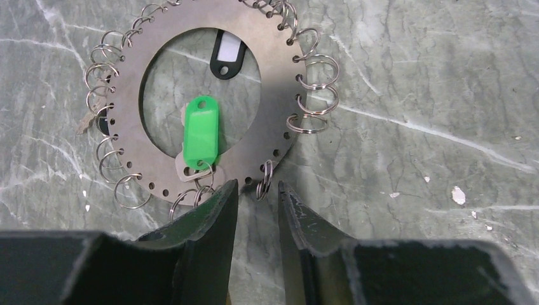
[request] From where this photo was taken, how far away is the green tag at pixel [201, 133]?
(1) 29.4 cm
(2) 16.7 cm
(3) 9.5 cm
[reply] (2)
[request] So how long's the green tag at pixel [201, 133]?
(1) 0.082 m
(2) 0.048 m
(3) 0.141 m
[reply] (2)
